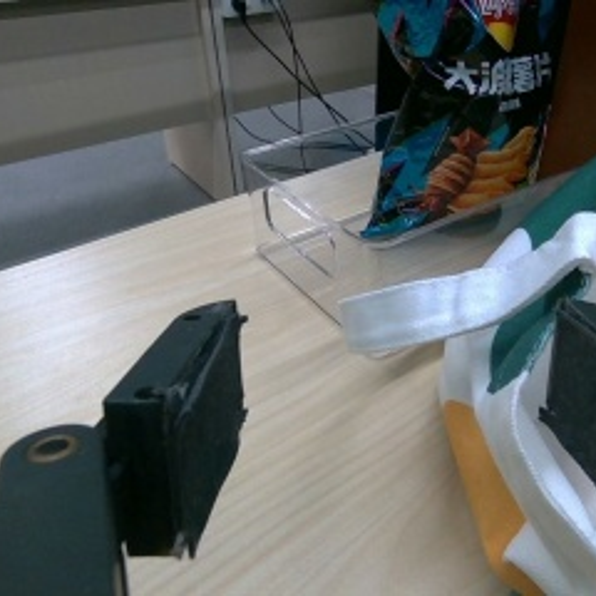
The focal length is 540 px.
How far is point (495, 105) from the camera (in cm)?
35.7
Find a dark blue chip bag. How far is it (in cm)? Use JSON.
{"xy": [468, 112], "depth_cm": 35.5}
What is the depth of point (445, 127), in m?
0.361
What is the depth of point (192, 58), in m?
1.485
